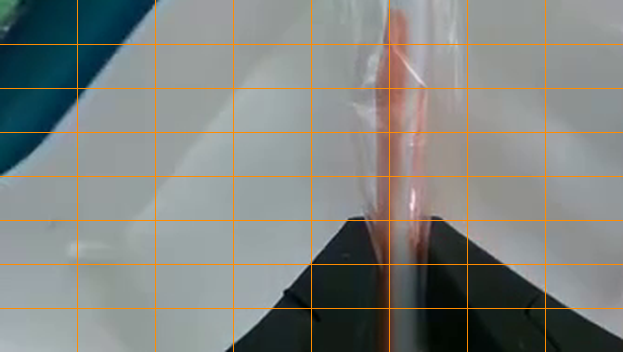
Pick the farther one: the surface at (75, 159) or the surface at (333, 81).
surface at (333, 81)

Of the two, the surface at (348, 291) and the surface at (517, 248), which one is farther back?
surface at (517, 248)

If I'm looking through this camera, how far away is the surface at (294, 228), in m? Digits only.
0.181

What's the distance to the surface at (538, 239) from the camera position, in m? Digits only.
0.167

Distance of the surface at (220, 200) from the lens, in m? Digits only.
0.187

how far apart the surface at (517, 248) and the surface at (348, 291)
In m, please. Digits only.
0.105

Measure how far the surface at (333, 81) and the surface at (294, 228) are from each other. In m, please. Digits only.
0.046

